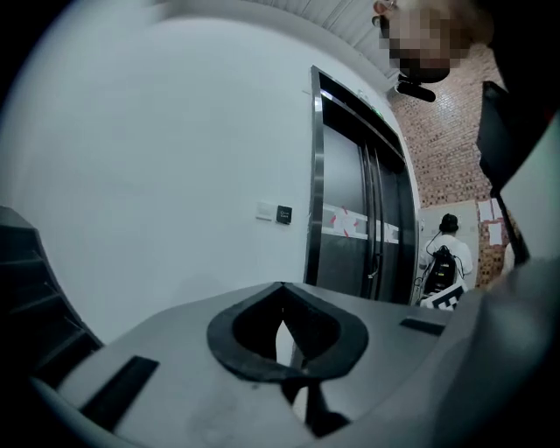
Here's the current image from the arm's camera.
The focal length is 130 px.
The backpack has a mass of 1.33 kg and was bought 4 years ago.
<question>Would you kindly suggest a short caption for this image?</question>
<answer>Gripper camera view of an indoor entrance</answer>
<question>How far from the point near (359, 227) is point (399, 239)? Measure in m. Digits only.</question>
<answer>1.079</answer>
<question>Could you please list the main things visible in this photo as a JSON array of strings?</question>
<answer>["white wall", "dark double door", "white wall plate", "black wall plate", "brick wall", "person with a black backpack", "papers on the wall", "gripper"]</answer>
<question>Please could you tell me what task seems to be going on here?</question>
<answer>The gripper seems to be facing a wall with two small plates on it, perhaps to press a switch, though the exact task isn't clear.</answer>
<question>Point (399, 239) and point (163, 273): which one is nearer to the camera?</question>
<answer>point (163, 273)</answer>
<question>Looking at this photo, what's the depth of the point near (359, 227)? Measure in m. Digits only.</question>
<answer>1.188</answer>
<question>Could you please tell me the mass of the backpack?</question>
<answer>The backpack has a mass of 1.33 kg.</answer>
